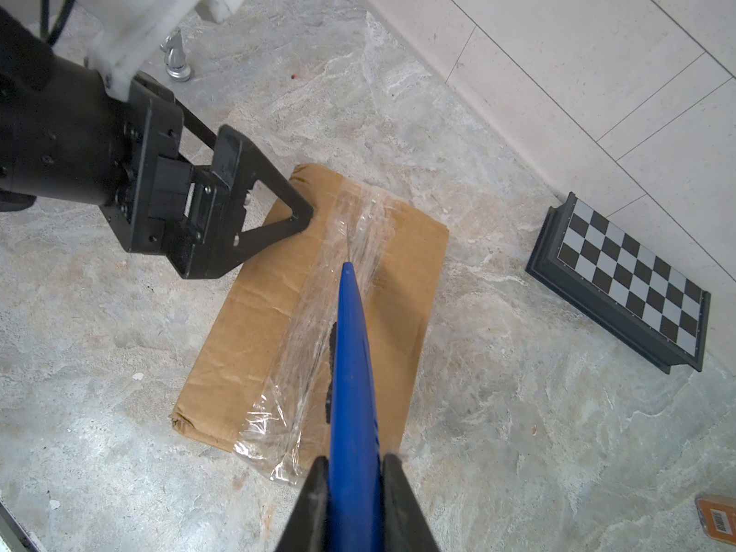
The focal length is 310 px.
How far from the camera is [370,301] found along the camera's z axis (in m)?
0.205

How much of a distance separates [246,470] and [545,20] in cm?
61.6

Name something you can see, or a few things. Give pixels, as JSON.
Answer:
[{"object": "blue-handled knife", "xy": [353, 358]}]

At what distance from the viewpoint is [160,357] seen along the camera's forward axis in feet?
0.965

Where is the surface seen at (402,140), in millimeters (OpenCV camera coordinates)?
(48, -185, 477)

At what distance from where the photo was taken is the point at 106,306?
296 mm

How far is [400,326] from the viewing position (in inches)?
8.17

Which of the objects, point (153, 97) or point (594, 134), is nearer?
point (153, 97)

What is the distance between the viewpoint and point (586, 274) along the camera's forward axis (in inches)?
17.10

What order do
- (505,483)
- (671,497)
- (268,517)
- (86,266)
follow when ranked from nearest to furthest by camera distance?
1. (268,517)
2. (86,266)
3. (505,483)
4. (671,497)

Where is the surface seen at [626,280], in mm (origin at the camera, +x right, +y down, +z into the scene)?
(353, 9, 451)

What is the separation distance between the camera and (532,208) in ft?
1.648

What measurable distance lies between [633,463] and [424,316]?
0.404 meters

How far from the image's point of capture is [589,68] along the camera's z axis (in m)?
0.441

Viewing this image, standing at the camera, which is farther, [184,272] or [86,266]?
[86,266]

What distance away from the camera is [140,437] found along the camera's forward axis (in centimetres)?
26.8

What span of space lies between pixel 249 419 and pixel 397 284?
0.396 feet

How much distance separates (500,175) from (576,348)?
0.856 ft
